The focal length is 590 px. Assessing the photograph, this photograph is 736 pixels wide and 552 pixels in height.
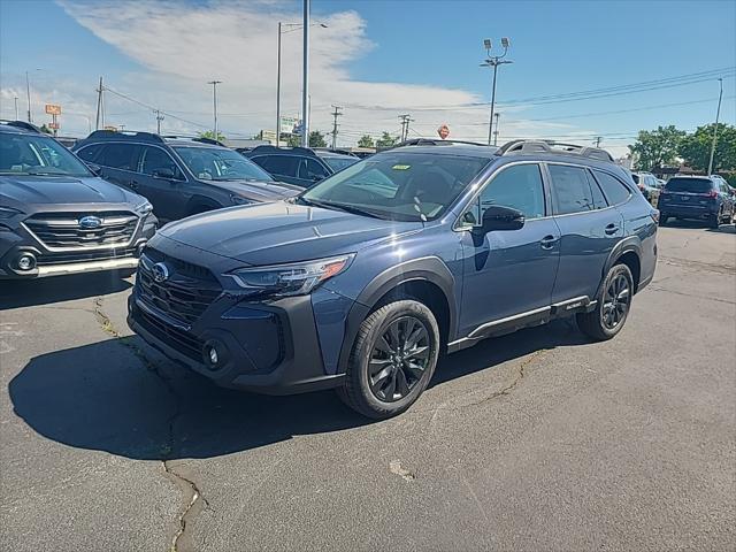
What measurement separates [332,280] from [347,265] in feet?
0.46

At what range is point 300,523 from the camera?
8.88ft

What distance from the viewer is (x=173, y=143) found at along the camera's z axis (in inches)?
366

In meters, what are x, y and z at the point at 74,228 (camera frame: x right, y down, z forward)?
(-2.85, -0.46, 5.70)

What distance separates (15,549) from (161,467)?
0.76 metres

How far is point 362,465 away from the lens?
128 inches

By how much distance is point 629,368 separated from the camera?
16.9 feet

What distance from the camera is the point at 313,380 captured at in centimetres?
334

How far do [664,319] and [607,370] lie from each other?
244 cm

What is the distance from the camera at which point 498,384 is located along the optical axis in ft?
14.9

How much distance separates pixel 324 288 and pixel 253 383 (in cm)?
66

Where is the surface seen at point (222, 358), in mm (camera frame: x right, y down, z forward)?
(-803, 454, 3240)

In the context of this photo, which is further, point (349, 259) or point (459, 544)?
point (349, 259)

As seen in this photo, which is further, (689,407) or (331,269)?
(689,407)

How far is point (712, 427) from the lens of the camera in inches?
161

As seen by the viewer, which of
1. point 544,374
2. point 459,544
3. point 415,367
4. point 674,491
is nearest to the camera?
point 459,544

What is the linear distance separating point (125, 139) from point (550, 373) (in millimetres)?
8048

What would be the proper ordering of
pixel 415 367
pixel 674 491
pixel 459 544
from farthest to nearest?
pixel 415 367
pixel 674 491
pixel 459 544

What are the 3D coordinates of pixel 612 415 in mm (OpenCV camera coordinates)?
(1723, 985, 4137)

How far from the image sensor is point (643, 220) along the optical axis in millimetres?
6156

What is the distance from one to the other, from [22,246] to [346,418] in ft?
11.8

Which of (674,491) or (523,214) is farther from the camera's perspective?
(523,214)

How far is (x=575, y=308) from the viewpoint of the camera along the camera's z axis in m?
5.32
